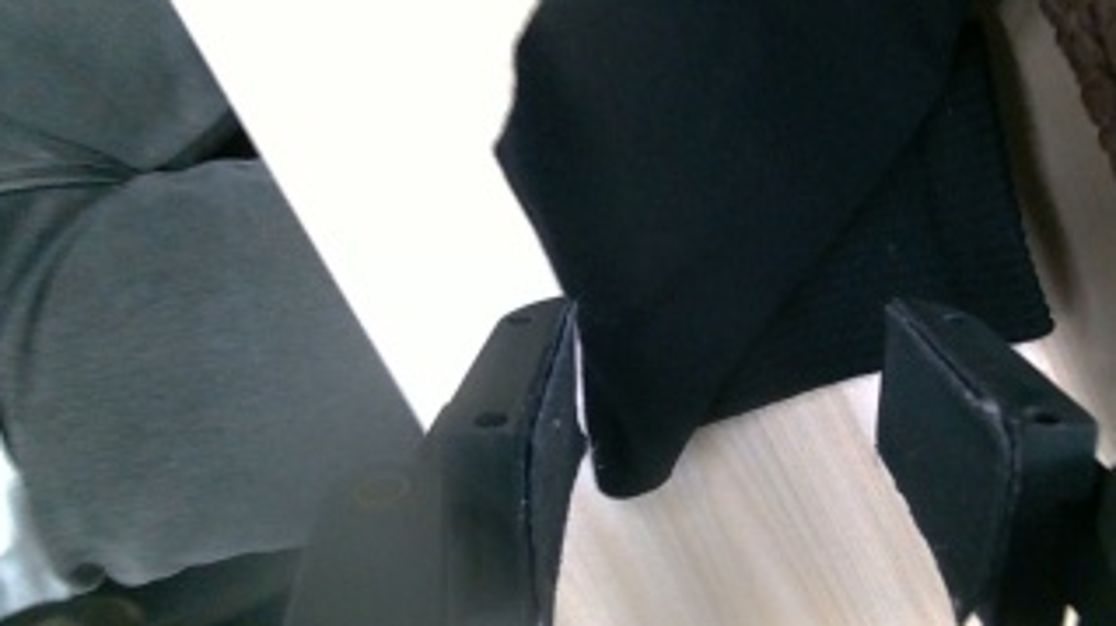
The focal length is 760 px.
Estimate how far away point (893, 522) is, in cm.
19.6
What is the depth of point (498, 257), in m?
0.199
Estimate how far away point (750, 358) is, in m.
0.192
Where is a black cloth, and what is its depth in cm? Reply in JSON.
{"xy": [753, 162], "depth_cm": 18.0}
